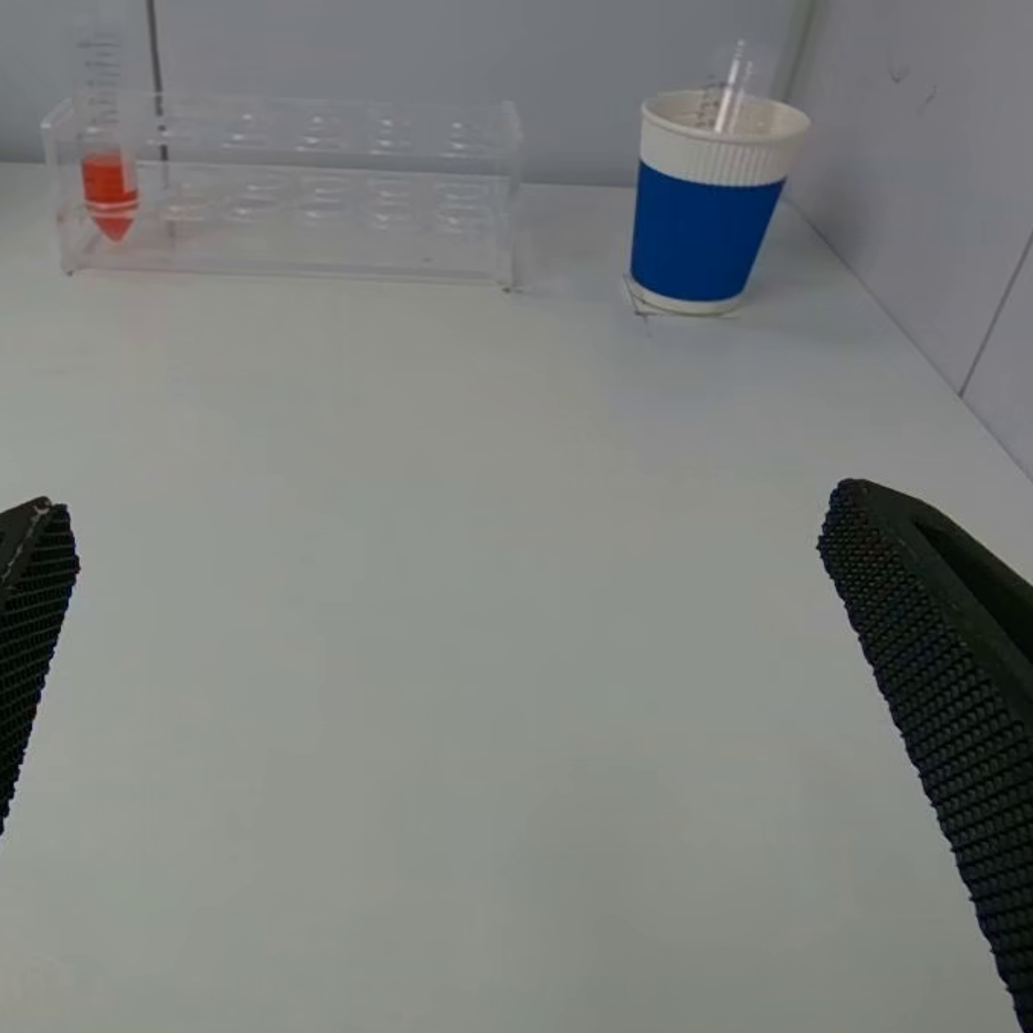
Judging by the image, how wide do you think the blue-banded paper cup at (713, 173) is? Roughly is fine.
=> 6 centimeters
